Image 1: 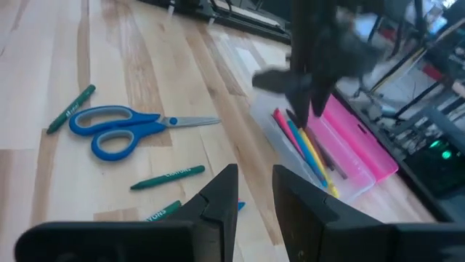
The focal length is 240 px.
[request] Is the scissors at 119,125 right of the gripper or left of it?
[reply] Left
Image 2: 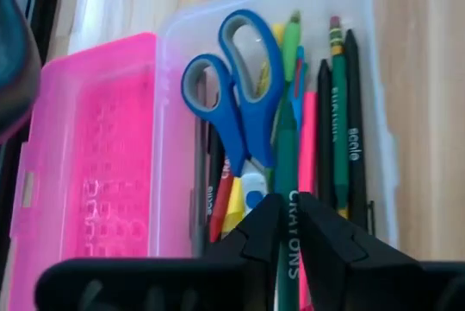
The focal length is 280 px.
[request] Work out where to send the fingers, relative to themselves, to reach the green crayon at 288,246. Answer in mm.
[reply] Left: 2 mm, then down: 6 mm, then back: 17 mm
